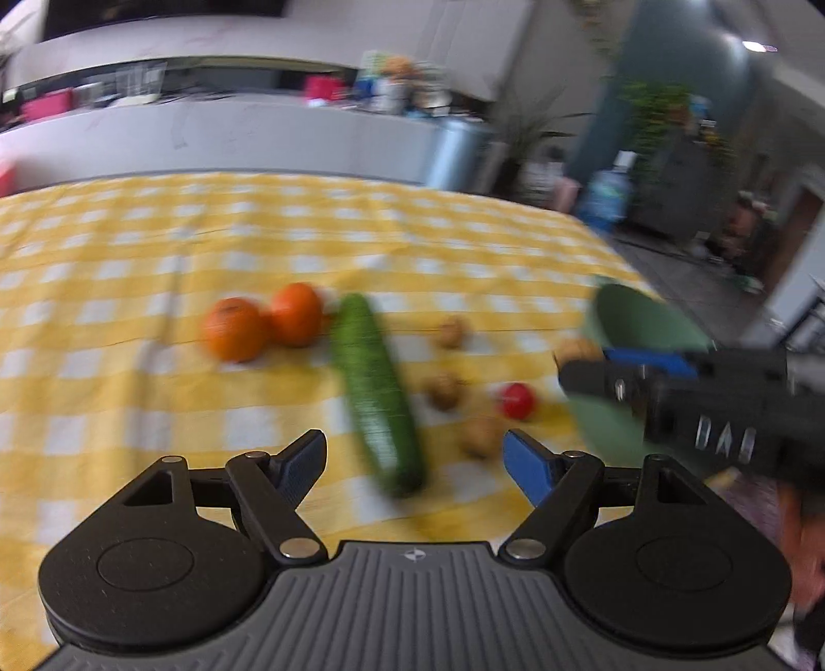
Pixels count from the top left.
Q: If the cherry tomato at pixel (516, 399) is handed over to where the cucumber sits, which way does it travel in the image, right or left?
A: left
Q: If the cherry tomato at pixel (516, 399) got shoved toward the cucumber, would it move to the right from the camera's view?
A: no
